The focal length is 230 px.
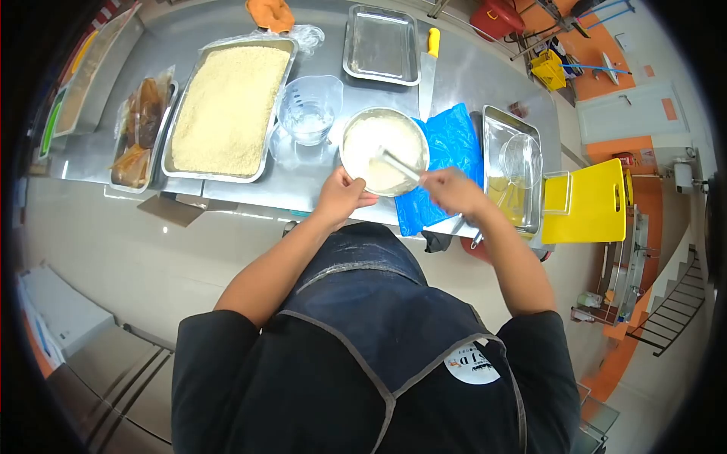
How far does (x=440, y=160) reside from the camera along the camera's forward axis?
22.09 inches

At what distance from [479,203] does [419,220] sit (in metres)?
0.232

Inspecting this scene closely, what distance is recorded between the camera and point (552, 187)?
64.6 cm

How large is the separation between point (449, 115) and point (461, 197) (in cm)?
33.9

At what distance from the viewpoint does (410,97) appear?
1.784 ft

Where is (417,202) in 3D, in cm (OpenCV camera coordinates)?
(11.7, -6.7, 55.2)

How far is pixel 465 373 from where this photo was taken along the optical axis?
0.615 feet

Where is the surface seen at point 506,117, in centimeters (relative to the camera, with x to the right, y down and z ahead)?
(49.7, -40.8, 65.7)

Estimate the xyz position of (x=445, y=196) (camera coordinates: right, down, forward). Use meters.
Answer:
(0.126, -0.056, 0.369)

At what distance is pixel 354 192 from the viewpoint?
0.416m

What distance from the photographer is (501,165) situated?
62.7 centimetres

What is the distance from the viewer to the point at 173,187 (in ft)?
1.446

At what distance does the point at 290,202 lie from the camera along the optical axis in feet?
1.731

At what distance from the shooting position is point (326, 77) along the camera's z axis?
0.365 m
